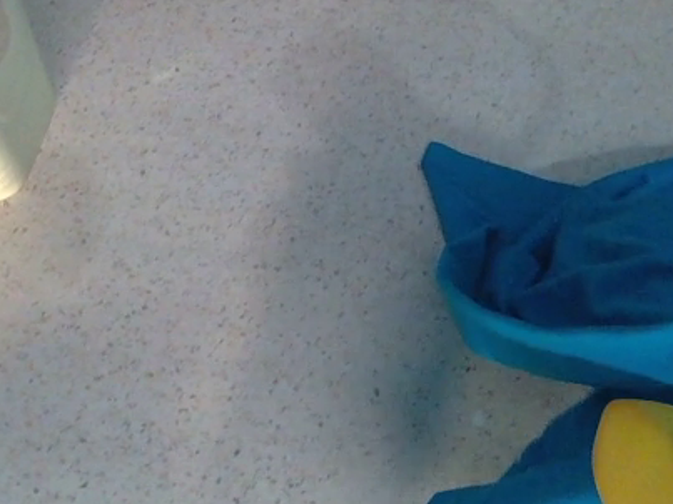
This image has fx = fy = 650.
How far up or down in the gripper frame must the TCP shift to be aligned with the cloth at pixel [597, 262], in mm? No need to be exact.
down 158
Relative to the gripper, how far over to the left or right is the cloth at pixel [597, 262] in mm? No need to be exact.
right 214
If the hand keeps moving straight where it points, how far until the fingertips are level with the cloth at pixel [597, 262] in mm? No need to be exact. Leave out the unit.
294
